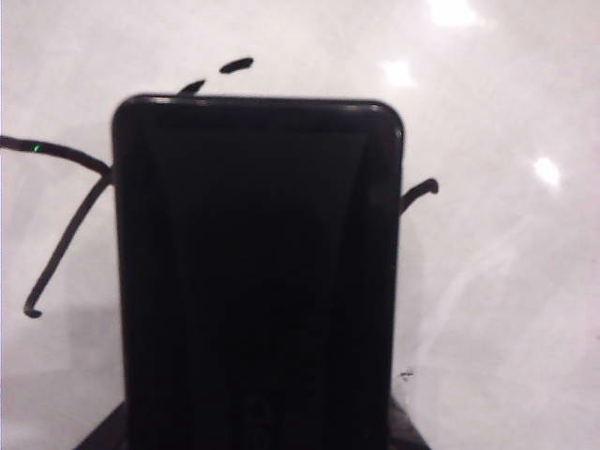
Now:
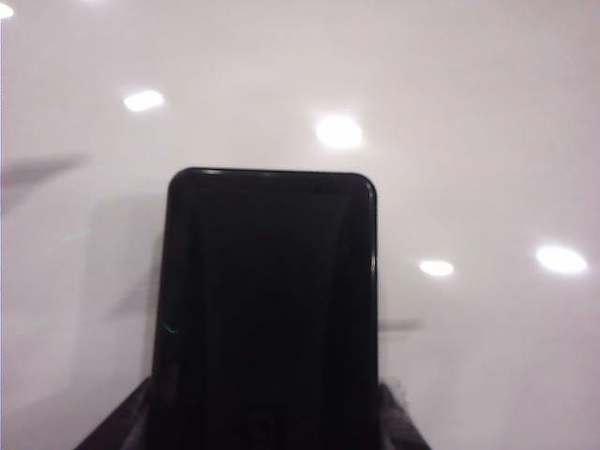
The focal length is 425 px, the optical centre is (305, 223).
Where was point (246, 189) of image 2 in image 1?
moved
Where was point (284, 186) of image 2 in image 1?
moved
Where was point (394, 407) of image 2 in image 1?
on the gripper
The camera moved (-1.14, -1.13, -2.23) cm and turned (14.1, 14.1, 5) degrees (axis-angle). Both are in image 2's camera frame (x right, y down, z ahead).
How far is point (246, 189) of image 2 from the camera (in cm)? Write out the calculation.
In image 1: it moved, so can't triangulate
Depth ≈ 9.9 cm
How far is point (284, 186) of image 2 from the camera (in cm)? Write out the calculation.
In image 1: it moved, so can't triangulate
Depth ≈ 10.0 cm
